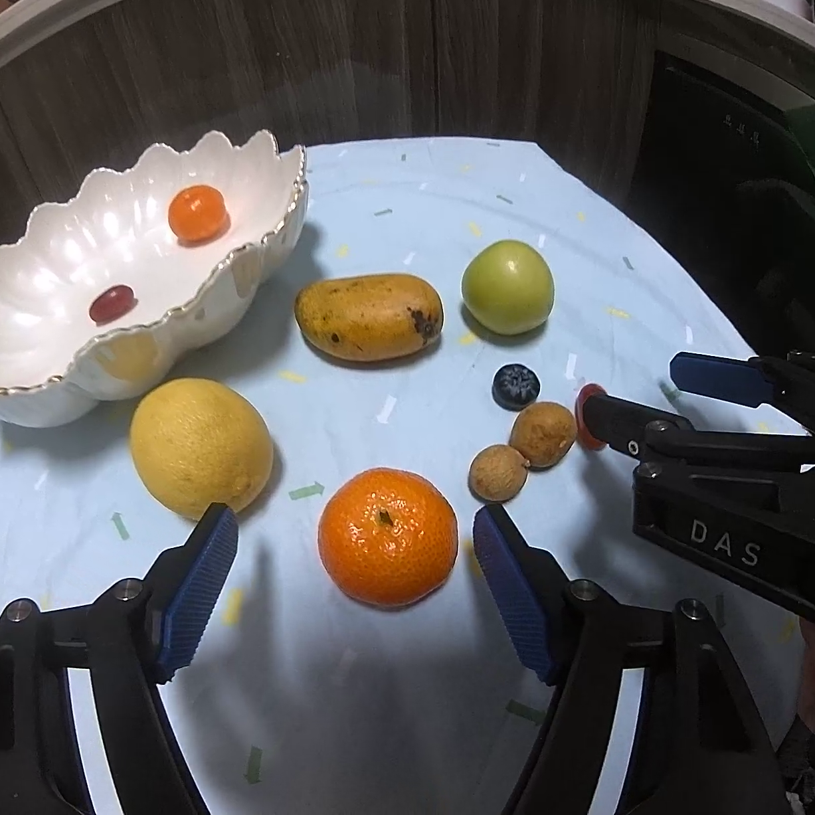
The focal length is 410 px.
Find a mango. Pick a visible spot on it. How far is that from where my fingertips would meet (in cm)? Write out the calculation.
Where the fingertips would meet: at (353, 510), depth ≈ 13.1 cm
Mango: at (369, 317), depth ≈ 17.7 cm
Forward = object depth − fingertip depth = 17.7 − 13.1 = 4.6 cm
Right of the fingertips ≈ 0.7 cm
Down from the fingertips ≈ -7.3 cm
Total distance = √(forward² + right² + down²) = √(4.6² + 0.7² + (-7.3)²) = 8.7 cm
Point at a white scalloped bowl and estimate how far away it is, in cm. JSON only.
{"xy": [26, 389], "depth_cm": 12.7}
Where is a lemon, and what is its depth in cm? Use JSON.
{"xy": [200, 447], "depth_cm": 12.9}
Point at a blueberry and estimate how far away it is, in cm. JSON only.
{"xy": [517, 386], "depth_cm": 17.0}
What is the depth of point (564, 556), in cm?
13.4
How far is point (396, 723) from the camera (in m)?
0.106
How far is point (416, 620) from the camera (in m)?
0.128
